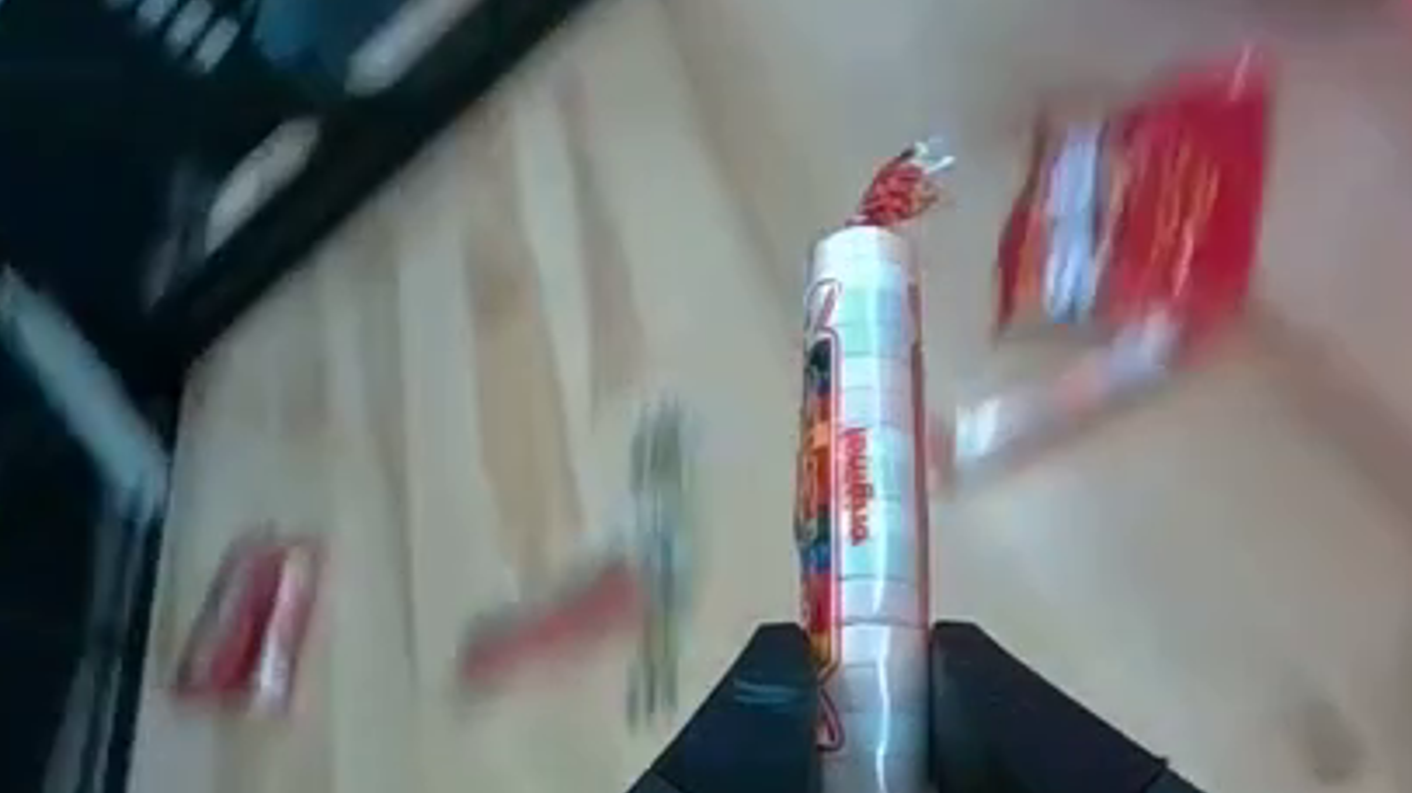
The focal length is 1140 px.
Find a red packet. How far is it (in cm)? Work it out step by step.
Position in the image: (252, 624)
Edges: (226, 709), (271, 537)
Apparent size = sqrt((271 - 226)**2 + (709 - 537)**2) = 178 px
Physical size ~ 8.5 cm
Distance from the camera = focal length * physical size / apparent size = 1140 * 8.5 / 178 = 54.4 cm
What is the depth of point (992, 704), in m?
0.087
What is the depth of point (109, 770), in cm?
53.4
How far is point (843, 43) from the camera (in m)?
0.447
